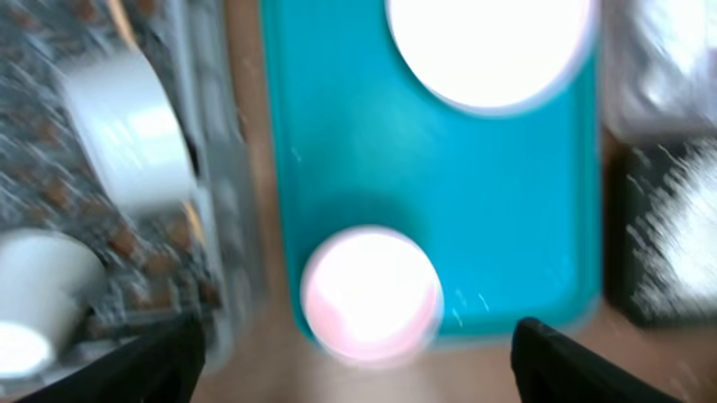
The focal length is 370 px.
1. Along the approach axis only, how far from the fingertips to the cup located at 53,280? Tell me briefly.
Around 15.0 centimeters forward.
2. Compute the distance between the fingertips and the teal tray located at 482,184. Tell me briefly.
29.2 centimeters.
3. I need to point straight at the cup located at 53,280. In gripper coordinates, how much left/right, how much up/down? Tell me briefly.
You'd move 23.4 centimeters to the left and 10.3 centimeters down.
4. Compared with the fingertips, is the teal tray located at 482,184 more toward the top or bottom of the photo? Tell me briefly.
The teal tray located at 482,184 is closer to the top edge than the fingertips.
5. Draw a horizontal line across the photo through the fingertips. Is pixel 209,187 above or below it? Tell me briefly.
Pixel 209,187 appears above the fingertips in the photo.
